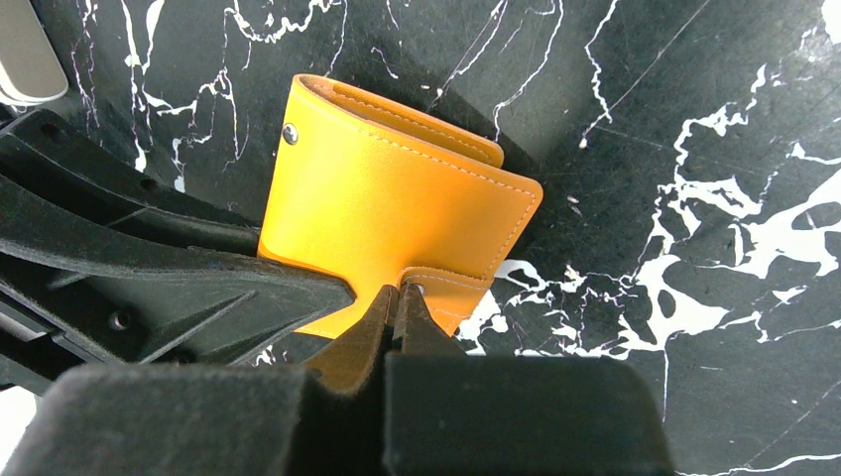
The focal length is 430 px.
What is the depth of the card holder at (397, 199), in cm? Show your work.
Physical size ≈ 8.2 cm
Edge pixels: (270, 189), (496, 271)
Size in the image = √((496 − 270)² + (271 − 189)²) = 240 px
Distance = focal length × physical size / size in the image = 430 × 8.2 / 240 = 14.7 cm
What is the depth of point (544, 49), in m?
0.117
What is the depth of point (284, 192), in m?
0.143
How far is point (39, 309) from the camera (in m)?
0.127
